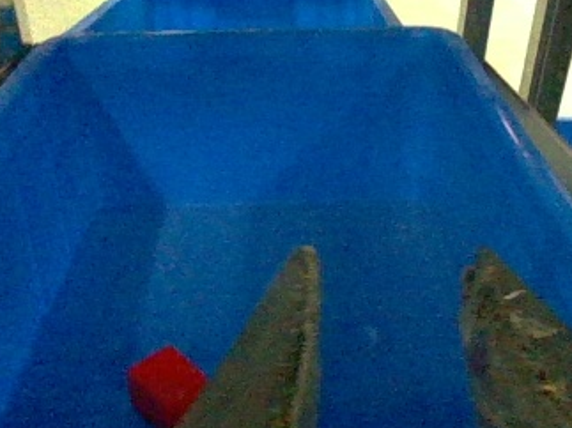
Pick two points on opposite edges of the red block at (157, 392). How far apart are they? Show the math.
Actual span ≈ 4.2 cm
Endpoints: (138, 412), (191, 360)
Apparent span = sqrt((191 - 138)^2 + (412 - 360)^2) = 74 px
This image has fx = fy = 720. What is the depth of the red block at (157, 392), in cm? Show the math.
Depth = focal length * actual span / apparent span = 720 * 4.2 / 74 = 40.9 cm
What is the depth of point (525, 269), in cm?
37.5
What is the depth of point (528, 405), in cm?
7.4
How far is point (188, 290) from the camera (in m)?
0.532
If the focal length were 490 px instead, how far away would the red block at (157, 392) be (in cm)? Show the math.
Depth = focal length * actual span / apparent span = 490 * 4.2 / 74 = 27.8 cm
